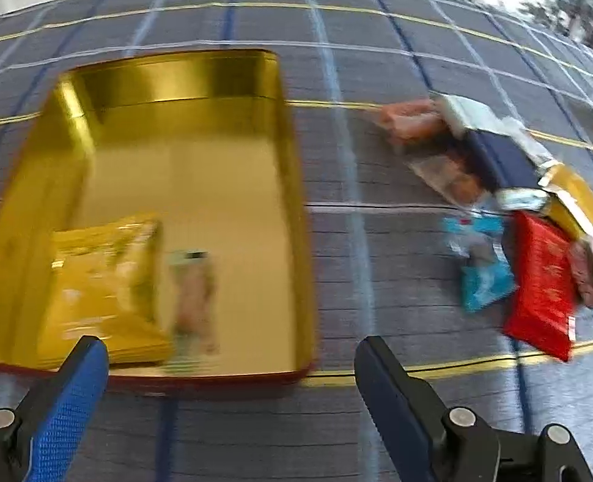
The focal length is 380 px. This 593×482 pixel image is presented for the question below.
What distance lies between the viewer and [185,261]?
211mm

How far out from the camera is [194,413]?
16.9cm

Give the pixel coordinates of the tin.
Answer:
[291,167]

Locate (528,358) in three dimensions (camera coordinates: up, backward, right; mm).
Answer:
(-72, -199, 151)

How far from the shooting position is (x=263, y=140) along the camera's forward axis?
270 millimetres

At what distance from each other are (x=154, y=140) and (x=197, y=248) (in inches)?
4.04

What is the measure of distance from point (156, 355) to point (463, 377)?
0.553ft

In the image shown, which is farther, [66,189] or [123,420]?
[66,189]

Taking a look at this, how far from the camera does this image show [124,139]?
25.9 centimetres

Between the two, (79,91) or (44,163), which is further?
(79,91)

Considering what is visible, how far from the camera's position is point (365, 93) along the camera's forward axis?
1.036ft

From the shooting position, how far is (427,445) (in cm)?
6.7

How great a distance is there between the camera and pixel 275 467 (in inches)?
6.27

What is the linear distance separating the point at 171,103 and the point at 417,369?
0.266 metres

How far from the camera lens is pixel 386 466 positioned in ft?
0.535

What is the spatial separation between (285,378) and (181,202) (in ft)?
0.465

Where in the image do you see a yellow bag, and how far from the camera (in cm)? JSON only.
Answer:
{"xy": [104, 277], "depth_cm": 17.9}

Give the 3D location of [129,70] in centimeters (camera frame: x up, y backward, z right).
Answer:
(13.4, -25.0, -12.5)

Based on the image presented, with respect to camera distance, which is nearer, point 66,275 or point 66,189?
point 66,275
